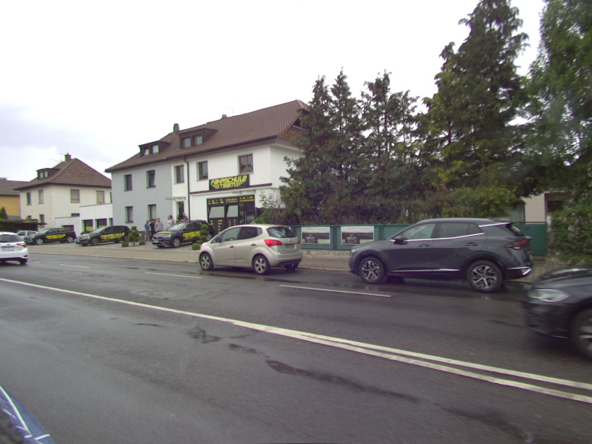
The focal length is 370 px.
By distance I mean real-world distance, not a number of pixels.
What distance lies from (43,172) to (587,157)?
53.7 meters

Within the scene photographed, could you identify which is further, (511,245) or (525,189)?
(525,189)

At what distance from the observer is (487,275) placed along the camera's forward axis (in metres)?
7.90

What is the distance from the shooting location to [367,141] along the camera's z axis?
52.3 feet

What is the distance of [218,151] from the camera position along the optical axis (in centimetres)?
2643

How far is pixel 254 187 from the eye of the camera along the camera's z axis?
2480cm

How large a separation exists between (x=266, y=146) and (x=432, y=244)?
17334 mm

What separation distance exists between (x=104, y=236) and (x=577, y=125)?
30.4 metres

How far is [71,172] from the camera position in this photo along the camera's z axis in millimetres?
46123

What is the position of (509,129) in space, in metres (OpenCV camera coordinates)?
(7.37, -3.09, 12.53)

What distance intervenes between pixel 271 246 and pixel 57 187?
42334 mm

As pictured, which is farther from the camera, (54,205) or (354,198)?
(54,205)

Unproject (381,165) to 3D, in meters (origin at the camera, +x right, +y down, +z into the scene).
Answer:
(3.96, -2.54, 16.96)

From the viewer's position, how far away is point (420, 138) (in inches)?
581

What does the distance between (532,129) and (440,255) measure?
5779 millimetres

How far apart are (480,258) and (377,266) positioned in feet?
7.88

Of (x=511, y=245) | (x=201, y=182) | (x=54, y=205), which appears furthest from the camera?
(x=54, y=205)

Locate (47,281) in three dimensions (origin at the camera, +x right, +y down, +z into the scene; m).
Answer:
(-7.15, 1.67, 10.82)

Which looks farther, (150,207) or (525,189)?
(150,207)

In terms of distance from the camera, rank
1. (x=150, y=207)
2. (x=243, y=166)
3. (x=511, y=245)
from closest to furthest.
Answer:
(x=511, y=245) < (x=243, y=166) < (x=150, y=207)

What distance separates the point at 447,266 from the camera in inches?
334

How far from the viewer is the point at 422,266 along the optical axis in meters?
8.71

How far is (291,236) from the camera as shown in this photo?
12.3 metres
